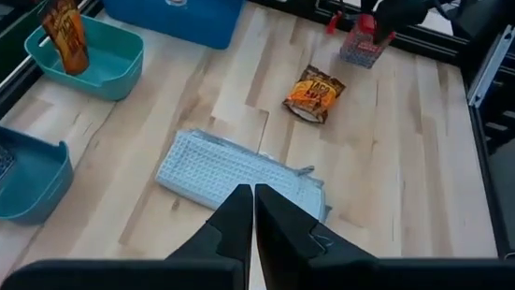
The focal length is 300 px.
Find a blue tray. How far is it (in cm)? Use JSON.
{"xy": [199, 22], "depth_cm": 52.4}
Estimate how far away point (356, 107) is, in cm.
53.4
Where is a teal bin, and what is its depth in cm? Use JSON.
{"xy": [118, 52], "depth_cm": 50.0}
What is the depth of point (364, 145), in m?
0.490
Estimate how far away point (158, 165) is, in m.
0.421
